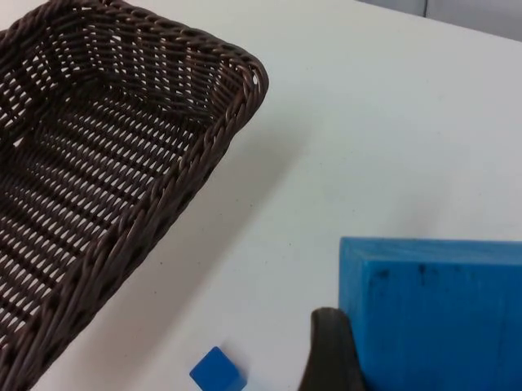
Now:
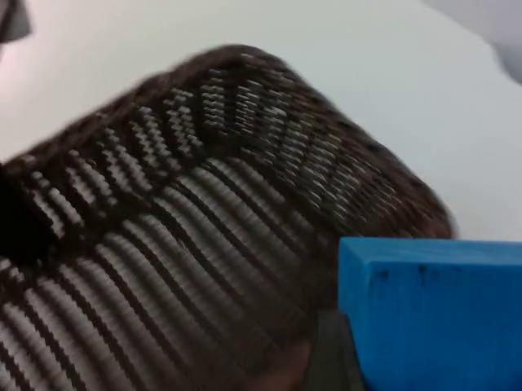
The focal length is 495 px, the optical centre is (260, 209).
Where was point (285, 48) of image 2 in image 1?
hidden
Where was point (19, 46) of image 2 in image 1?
out of view
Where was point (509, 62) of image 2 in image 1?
out of view
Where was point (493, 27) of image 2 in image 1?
out of view
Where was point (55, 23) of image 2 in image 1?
out of view
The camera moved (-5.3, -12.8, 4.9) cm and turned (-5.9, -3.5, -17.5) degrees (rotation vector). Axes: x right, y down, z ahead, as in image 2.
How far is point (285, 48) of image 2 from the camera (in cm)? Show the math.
In image 1: hidden, so can't triangulate
Depth ≈ 56.8 cm
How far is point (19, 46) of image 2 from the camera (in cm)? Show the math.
In image 1: out of view, so can't triangulate
Depth ≈ 58.7 cm
